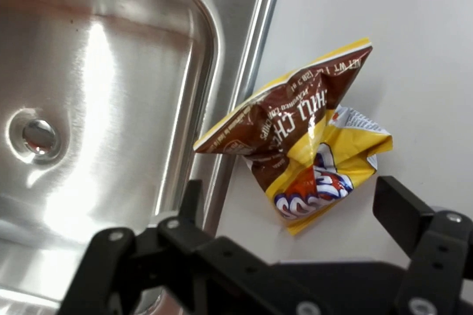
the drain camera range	15 in.
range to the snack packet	7 in.
